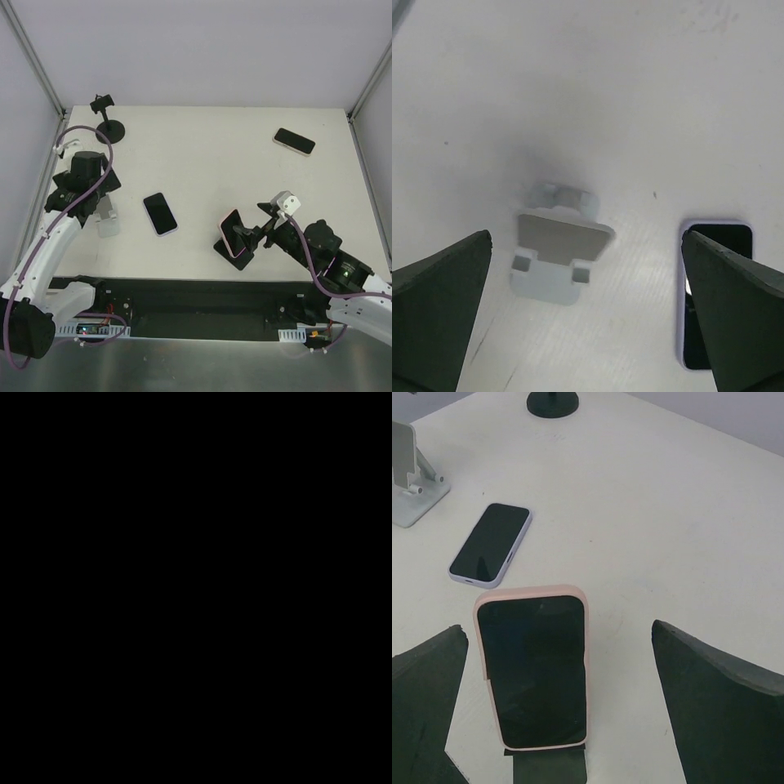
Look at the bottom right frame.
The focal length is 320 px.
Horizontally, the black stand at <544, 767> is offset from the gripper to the left.
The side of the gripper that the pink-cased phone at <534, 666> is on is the left.
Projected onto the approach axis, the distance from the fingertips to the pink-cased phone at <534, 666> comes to 0.02 metres.
